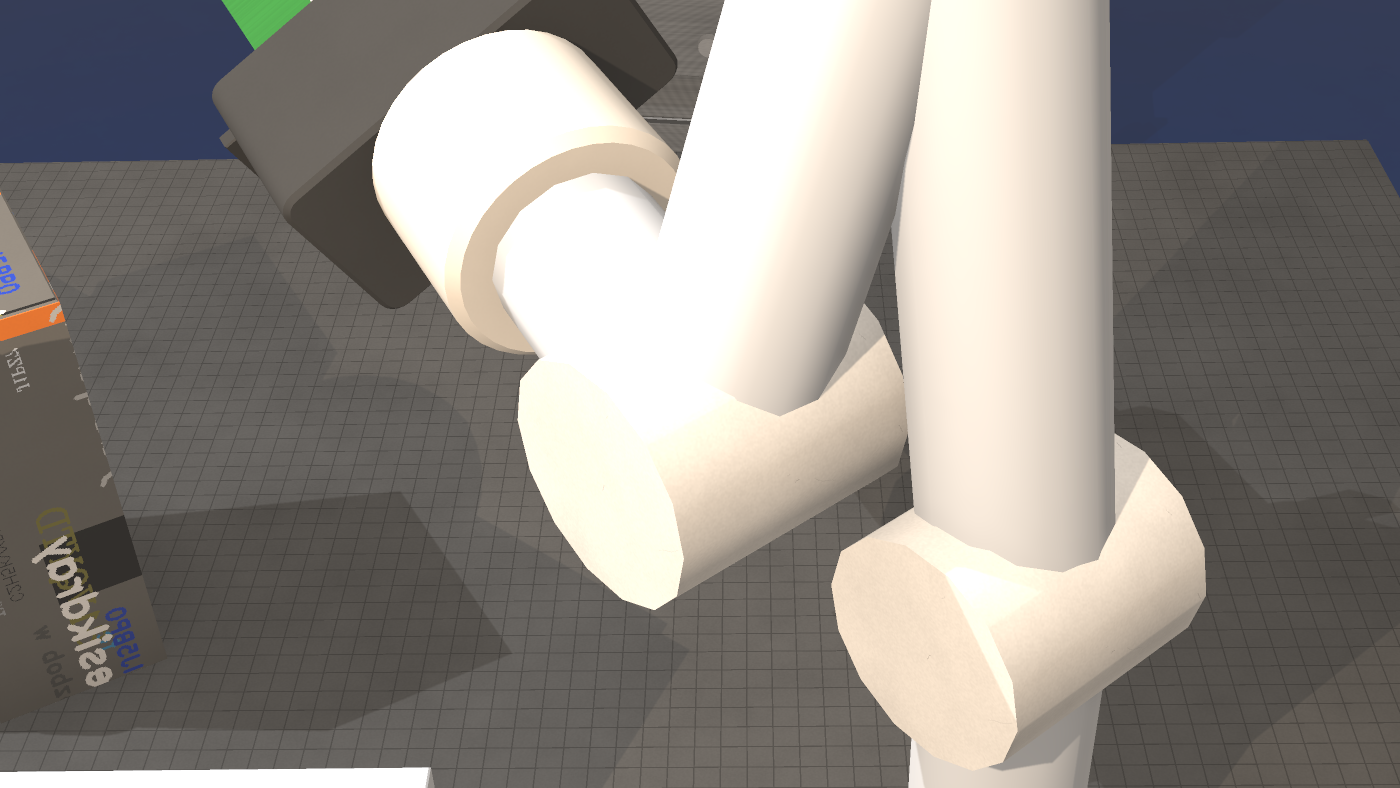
Camera-wise, the point at (x=147, y=698) or the point at (x=737, y=300), which is closer?
Options: the point at (x=737, y=300) | the point at (x=147, y=698)
the point at (x=737, y=300)
How far away does the point at (x=1145, y=746) sit from the point where this was shot?
Options: 5.1 inches | 50.8 inches | 11.0 inches | 23.6 inches
23.6 inches
What's the camera depth reading for the point at (x=1099, y=110)?
Options: 20.3 inches | 9.6 inches | 14.0 inches | 29.5 inches
14.0 inches
